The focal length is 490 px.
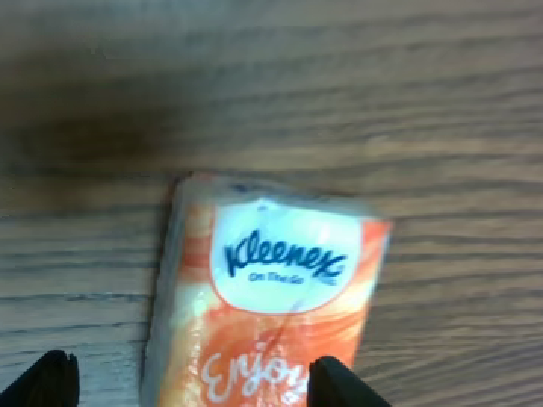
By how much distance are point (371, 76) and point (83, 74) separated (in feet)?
0.250

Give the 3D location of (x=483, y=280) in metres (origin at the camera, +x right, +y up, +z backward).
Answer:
(0.067, -0.025, -0.167)

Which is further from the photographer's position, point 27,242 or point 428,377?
point 428,377

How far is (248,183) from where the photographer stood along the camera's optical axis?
13.5cm

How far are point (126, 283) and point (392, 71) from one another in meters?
0.093

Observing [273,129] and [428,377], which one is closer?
[273,129]

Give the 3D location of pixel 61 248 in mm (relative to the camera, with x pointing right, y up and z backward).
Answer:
(-55, -12, -123)

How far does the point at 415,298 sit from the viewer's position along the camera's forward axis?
0.161m

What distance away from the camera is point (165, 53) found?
120 millimetres

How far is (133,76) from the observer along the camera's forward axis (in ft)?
0.388

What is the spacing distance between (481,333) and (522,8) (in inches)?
3.97

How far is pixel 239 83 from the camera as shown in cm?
12.7

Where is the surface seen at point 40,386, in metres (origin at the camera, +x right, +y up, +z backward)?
(-0.035, -0.028, -0.071)

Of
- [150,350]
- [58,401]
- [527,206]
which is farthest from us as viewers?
[527,206]

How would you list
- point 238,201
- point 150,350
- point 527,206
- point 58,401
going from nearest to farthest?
1. point 58,401
2. point 238,201
3. point 150,350
4. point 527,206

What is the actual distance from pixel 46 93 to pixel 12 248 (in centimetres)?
4.1

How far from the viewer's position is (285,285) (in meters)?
0.116

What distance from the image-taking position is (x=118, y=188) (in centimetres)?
12.4

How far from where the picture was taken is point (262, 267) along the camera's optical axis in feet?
0.371

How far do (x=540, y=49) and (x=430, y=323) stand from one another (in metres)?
0.088

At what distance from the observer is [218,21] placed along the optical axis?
12.2cm

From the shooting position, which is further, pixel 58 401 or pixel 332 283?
pixel 332 283

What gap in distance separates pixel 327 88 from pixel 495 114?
0.053 metres
